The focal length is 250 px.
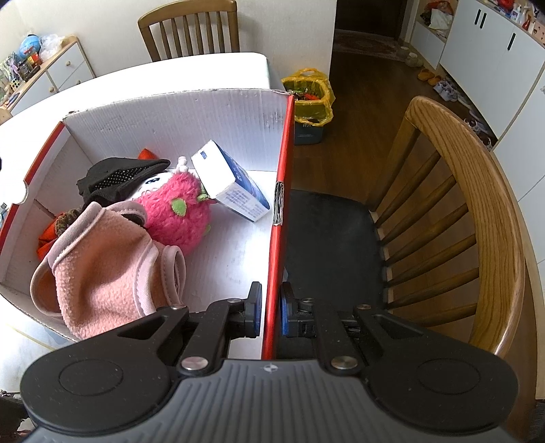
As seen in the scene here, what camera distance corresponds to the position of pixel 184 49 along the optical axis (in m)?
0.925

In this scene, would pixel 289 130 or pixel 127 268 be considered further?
pixel 289 130

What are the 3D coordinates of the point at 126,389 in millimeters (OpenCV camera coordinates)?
(-32, 36, 41)

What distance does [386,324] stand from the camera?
3.07 inches

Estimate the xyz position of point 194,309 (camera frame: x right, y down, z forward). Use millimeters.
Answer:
(-74, 76, 223)

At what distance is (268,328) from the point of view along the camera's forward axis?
0.343ft

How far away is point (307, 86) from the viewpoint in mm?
1136

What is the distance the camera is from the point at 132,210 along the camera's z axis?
15.3 centimetres

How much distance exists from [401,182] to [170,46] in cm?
126.3

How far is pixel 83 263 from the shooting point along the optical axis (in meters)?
0.121

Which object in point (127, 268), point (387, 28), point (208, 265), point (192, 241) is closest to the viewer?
point (127, 268)

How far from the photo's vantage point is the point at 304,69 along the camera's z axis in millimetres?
1122

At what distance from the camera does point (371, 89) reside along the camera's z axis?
4.955 ft

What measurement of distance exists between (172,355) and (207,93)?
8.02 inches

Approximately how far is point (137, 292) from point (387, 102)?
1.797 m

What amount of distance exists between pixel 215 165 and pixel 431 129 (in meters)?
0.373

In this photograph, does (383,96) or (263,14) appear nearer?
(263,14)
